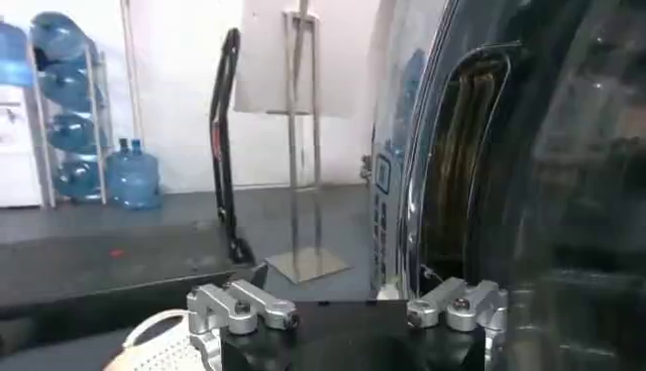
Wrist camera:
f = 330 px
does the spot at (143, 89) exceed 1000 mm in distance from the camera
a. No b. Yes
b

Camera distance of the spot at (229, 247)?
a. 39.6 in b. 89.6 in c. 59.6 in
a

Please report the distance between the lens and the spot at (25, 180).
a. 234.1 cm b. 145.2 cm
a

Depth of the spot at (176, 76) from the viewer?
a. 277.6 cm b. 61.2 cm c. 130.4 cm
a

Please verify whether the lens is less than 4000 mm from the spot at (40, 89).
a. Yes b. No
a

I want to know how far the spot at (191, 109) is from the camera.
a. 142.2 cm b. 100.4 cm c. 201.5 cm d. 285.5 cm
d

